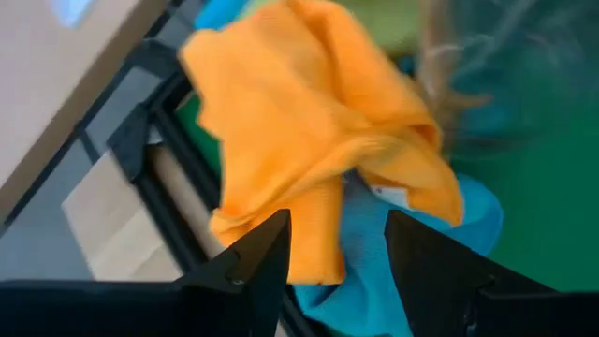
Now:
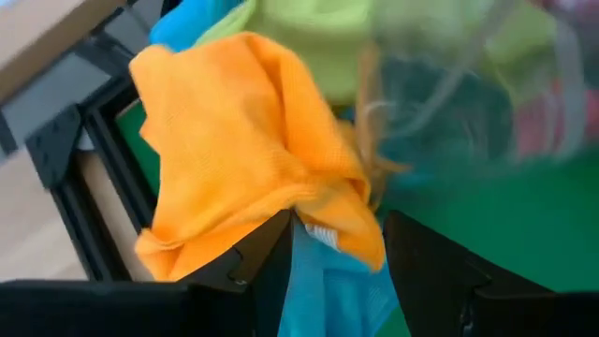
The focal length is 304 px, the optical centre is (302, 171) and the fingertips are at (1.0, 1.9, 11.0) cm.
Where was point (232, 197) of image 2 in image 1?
[294, 162]
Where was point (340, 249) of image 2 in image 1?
[412, 208]
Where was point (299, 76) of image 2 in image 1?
[349, 27]
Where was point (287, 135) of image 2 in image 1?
[343, 91]
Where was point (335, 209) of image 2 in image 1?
[403, 161]
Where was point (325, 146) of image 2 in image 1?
[385, 94]
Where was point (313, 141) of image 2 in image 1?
[371, 92]
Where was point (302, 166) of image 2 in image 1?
[363, 118]
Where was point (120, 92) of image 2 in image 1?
[176, 86]
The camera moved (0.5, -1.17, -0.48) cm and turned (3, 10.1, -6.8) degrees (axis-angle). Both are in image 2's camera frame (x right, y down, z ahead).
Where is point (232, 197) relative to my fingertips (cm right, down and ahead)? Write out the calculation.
Same point in image 1: (294, 162)
Lens distortion: small
Corrected for the turn = (294, 162) rotated by (-3, -10.1, 6.8) degrees = (240, 174)
Parallax in y = 174 - 197 = -23 px
Pixels from centre = 174 - 171 = 3 px
Depth = (focal length · move down - pixels from centre · move ahead) / parallax = (304 · (-1.17) - 3 · (-0.48)) / (-23) = (-355.68 - (-1.44)) / (-23) = -354.24 / (-23) = 15.4 cm
Right of the camera = (x - centre x) · depth / focal length = (232 - 302) · 15.4 / 304 = -3.5 cm
Down from the camera = (y - centre y) · depth / focal length = (197 - 171) · 15.4 / 304 = 1.3 cm
Offset = (right, down, depth) - fingertips = (-3.5, 1.3, 15.4) - (1.0, 1.9, 11.0) = (-4.5, -0.6, 4.4) cm
Would closing now pinch that exact spot? no
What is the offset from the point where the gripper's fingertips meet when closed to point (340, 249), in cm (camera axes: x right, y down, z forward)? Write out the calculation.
Same point in image 1: (412, 208)
Lens distortion: small
Corrected for the turn = (412, 208) rotated by (-3, -10.1, 6.8) degrees = (349, 231)
Parallax in y = 231 - 249 = -18 px
Pixels from centre = 231 - 171 = 60 px
Depth = (focal length · move down - pixels from centre · move ahead) / parallax = (304 · (-1.17) - 60 · (-0.48)) / (-18) = (-355.68 - (-28.8)) / (-18) = -326.88 / (-18) = 18.2 cm
Right of the camera = (x - centre x) · depth / focal length = (340 - 302) · 18.2 / 304 = 2.3 cm
Down from the camera = (y - centre y) · depth / focal length = (249 - 171) · 18.2 / 304 = 4.7 cm
Offset = (right, down, depth) - fingertips = (2.3, 4.7, 18.2) - (1.0, 1.9, 11.0) = (1.3, 2.8, 7.2) cm
Would closing now pinch that exact spot? no
